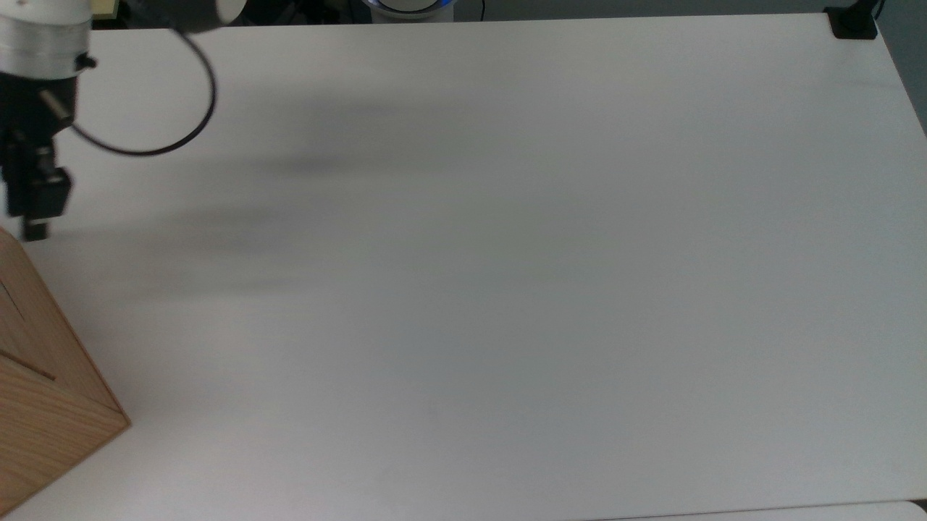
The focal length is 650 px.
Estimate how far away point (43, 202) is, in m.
0.567
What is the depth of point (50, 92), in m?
0.532
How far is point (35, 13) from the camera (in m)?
0.481
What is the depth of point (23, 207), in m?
0.587
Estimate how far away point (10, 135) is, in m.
0.574
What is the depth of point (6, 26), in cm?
47.9
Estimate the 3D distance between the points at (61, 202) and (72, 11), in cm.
17.0
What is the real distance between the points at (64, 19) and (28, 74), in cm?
5.1
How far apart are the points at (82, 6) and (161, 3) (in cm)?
5.8
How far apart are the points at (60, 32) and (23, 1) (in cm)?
3.2
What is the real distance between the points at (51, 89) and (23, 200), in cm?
11.8
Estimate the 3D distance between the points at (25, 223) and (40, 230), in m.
0.013
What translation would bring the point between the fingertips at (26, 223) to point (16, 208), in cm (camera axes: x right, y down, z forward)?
-1.2, -1.5, 0.4
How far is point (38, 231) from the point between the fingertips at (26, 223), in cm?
3.3
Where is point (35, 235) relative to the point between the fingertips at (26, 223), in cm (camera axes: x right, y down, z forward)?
2.3, 1.2, -2.2
